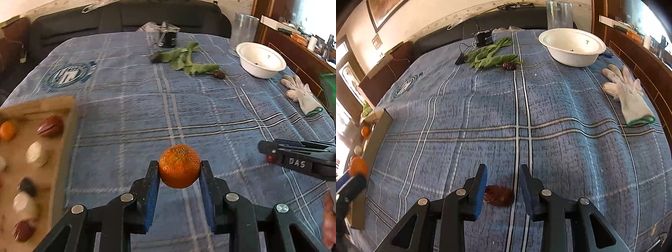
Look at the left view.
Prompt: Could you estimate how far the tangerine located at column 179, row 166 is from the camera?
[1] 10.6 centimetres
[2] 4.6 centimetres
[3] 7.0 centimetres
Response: 1

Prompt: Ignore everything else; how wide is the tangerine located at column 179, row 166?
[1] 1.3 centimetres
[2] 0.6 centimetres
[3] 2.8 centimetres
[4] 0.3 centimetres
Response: 3

